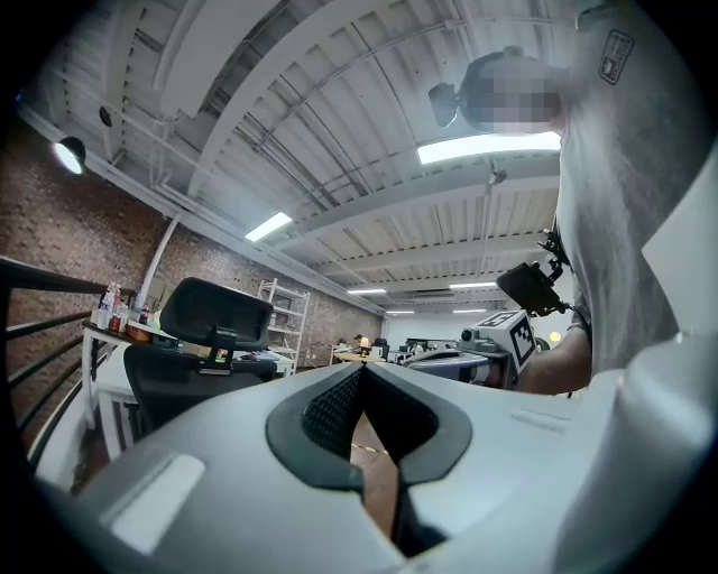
Query: Can you measure pixel 393,224 to pixel 276,214?
1. 6.0 ft
2. 3.7 ft
Result: 1
Query: Can you measure pixel 228,277 to pixel 212,241?
1. 2.6 ft
2. 4.9 ft
Result: 1
Query: Can you measure pixel 300,218 to pixel 477,307?
1. 8.9 ft
2. 2.3 ft
3. 17.3 ft
4. 4.5 ft
Result: 3
